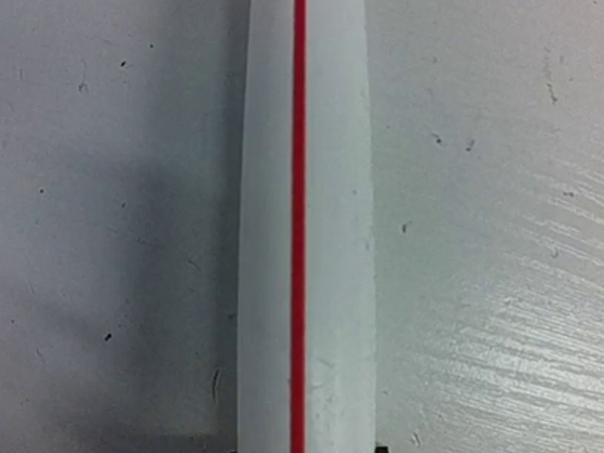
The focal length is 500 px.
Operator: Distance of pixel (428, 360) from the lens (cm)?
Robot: 10.0 cm
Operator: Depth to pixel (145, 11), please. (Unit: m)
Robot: 0.127 m
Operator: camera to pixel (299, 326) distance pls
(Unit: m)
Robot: 0.092 m
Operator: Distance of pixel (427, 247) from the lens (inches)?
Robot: 4.1 in
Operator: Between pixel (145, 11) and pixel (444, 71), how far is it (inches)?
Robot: 3.2 in
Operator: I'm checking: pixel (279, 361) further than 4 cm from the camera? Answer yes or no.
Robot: Yes
